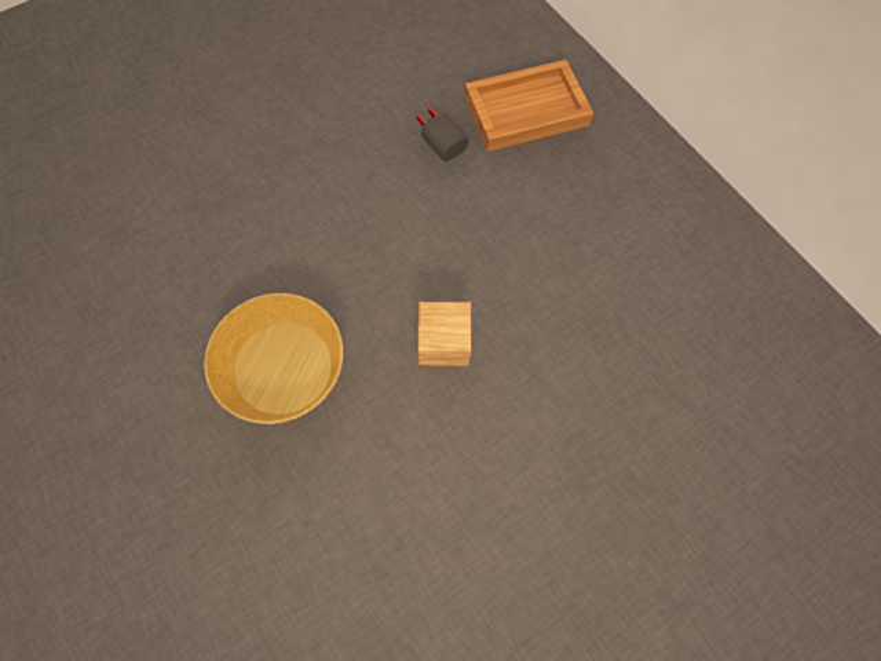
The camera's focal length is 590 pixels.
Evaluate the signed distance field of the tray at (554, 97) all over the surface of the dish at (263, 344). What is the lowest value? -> ~21 cm
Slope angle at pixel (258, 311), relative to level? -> ~68°
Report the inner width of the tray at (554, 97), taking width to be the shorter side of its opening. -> ~5 cm
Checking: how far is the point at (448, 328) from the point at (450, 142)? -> ~17 cm
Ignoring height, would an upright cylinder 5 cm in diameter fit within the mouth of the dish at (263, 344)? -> yes
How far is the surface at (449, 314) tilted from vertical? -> ~90°
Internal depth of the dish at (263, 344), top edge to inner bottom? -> ~3 cm
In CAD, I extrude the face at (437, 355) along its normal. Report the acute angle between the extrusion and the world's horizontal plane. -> ~1°
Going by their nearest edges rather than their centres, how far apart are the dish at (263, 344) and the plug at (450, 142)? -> ~17 cm
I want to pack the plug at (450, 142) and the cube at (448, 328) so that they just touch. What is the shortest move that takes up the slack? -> ~15 cm
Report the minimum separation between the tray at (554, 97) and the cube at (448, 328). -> ~16 cm
